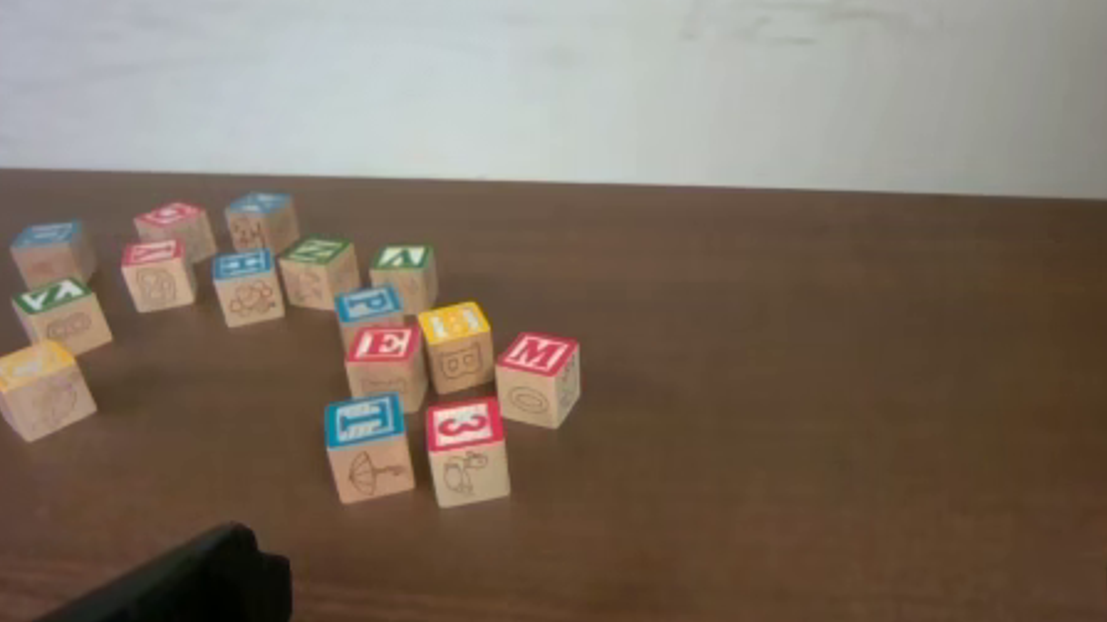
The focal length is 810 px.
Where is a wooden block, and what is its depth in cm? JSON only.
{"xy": [365, 434], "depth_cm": 32.7}
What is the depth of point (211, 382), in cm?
40.4
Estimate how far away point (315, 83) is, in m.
0.605
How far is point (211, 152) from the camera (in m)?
0.636
